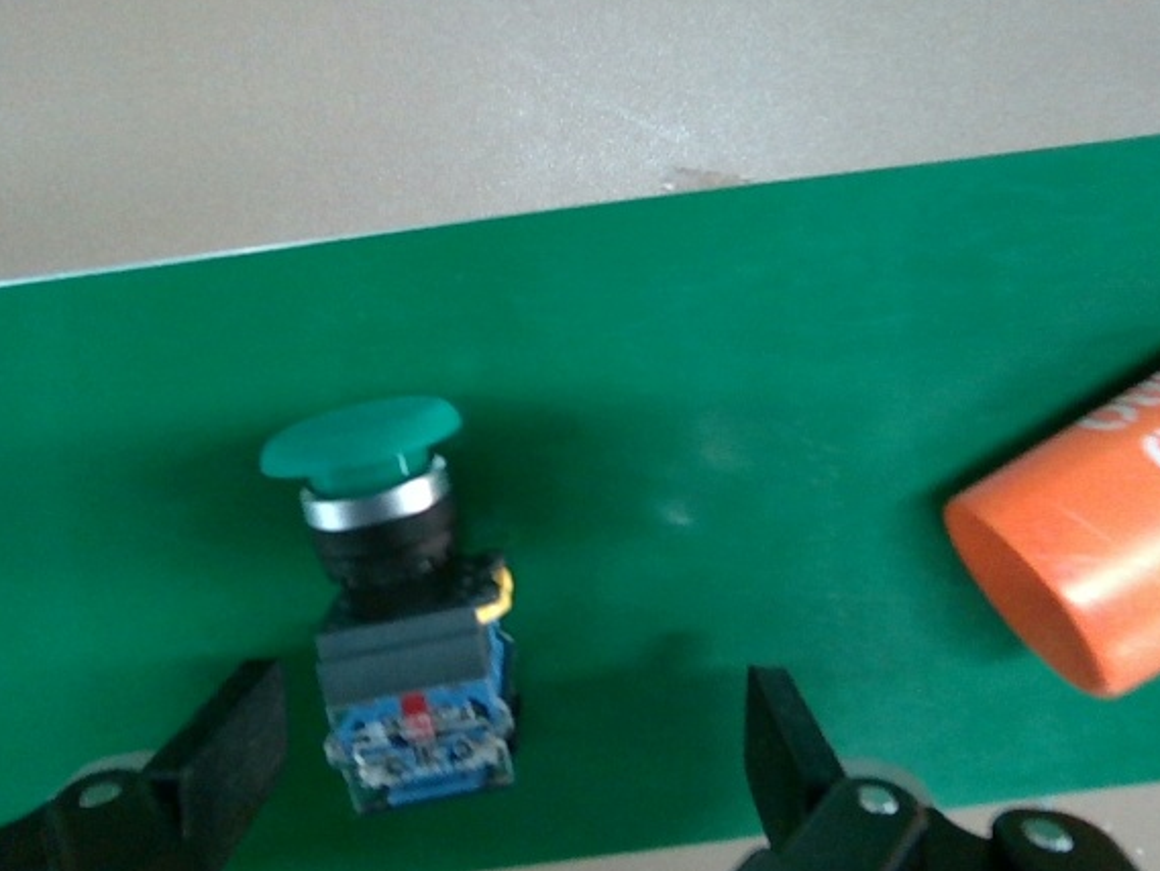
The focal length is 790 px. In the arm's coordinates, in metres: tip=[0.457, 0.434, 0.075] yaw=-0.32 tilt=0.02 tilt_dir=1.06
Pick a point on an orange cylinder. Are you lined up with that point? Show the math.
Orange cylinder: at (1087, 539)
Going straight down, the gripper lands at: (521, 686)
Offset right in the image: about 0.109 m
Offset up in the image: about 0.032 m
Image right, in the arm's axes = (cos(yaw), sin(yaw)) = (cos(-0.32), sin(-0.32)) = (0.949, -0.315)
Image up, in the arm's axes = (-sin(yaw), cos(yaw)) = (0.315, 0.949)
Move = offset right * image right + offset up * image up = 0.109 * (0.949, -0.315) + 0.032 * (0.315, 0.949) = (0.114, -0.004) m
Goal = tip + move = (0.457, 0.434) + (0.114, -0.004) = (0.571, 0.430) m
Length of the move = sqrt(0.114^2 + (-0.004)^2) = 0.114 m
Lined up (within 0.02 m)? 0.114 >= 0.02, so no
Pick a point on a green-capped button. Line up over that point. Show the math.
Green-capped button: at (353, 451)
Going straight down, the gripper lands at: (521, 686)
Offset right in the image: about -0.032 m
Offset up in the image: about 0.051 m
Image right, in the arm's axes = (cos(yaw), sin(yaw)) = (cos(-0.32), sin(-0.32)) = (0.949, -0.315)
Image up, in the arm's axes = (-sin(yaw), cos(yaw)) = (0.315, 0.949)
Move = offset right * image right + offset up * image up = -0.032 * (0.949, -0.315) + 0.051 * (0.315, 0.949) = (-0.014, 0.058) m
Goal = tip + move = (0.457, 0.434) + (-0.014, 0.058) = (0.443, 0.492) m
Length of the move = sqrt((-0.014)^2 + 0.058^2) = 0.060 m
Lined up already (within 0.02 m)? 0.060 >= 0.02, so no
